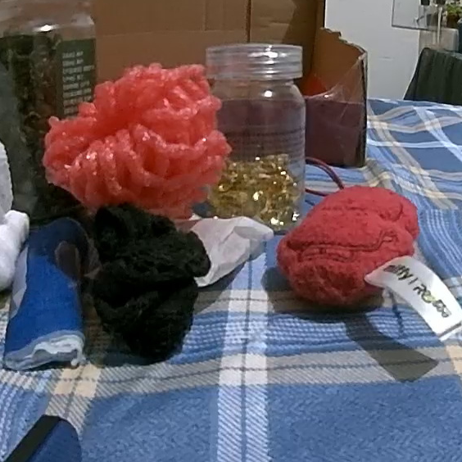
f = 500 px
Operator: how wide would u say the black knit is
A rough figure will do.
Robot: 0.03 metres
Operator: The black knit and the cardboard box: which is further from the camera?
Robot: the cardboard box
